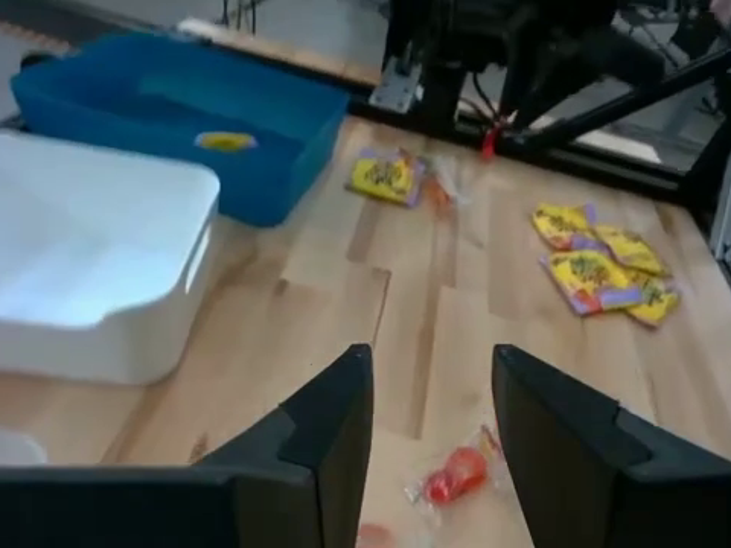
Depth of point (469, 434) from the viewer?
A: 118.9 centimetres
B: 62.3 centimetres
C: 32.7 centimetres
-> C
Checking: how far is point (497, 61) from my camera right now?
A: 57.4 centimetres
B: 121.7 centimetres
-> A
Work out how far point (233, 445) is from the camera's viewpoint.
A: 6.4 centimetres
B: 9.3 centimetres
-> A
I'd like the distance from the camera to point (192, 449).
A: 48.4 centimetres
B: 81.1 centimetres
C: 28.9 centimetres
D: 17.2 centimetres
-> C
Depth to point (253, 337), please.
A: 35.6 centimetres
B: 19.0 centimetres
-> A
